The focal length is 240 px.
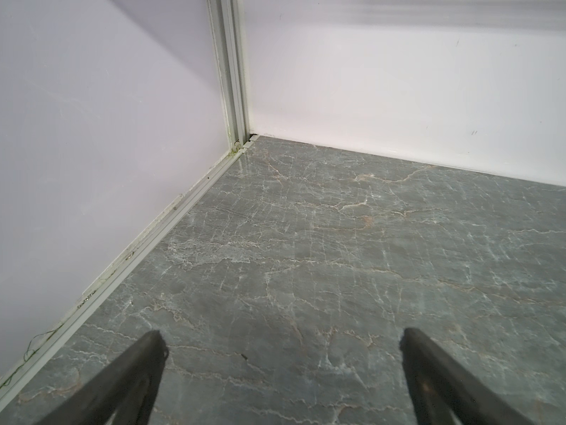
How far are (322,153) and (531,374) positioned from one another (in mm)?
330

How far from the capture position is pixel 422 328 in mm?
204

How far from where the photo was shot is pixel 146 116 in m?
0.287

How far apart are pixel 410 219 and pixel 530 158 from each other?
0.763 ft

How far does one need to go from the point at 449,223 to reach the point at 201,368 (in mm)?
299

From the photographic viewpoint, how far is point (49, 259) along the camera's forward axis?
0.731ft

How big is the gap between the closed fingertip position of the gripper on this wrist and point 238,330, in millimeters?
123

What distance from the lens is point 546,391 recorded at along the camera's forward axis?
0.173 metres

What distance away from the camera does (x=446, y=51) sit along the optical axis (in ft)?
1.070

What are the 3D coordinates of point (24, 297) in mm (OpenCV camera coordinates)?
(-234, 71, 210)

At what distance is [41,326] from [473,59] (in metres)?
0.578

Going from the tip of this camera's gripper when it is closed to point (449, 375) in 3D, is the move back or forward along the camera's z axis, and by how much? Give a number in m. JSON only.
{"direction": "back", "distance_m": 0.023}

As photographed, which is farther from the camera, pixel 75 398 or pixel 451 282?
pixel 451 282

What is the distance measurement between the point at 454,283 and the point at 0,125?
1.323ft

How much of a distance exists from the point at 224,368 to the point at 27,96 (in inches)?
10.05

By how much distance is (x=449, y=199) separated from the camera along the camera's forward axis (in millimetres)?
320

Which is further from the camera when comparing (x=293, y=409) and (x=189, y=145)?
(x=189, y=145)

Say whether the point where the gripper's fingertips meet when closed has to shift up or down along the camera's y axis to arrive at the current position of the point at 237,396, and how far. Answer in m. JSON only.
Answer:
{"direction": "down", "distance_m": 0.074}

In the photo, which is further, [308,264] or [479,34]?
[479,34]

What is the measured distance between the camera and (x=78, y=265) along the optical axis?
0.249m

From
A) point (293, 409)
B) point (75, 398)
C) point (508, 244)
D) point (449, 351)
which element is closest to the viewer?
point (75, 398)

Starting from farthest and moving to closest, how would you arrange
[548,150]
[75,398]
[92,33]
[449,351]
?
[548,150] → [92,33] → [449,351] → [75,398]

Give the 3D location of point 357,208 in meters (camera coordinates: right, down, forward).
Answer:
(0.096, -0.005, 0.311)

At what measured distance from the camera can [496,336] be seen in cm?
19.9

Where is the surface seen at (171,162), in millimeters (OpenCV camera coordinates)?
(-163, -68, 342)

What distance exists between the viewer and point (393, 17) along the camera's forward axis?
325mm

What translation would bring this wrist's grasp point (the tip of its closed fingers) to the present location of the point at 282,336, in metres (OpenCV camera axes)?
(0.002, 0.047, 0.106)
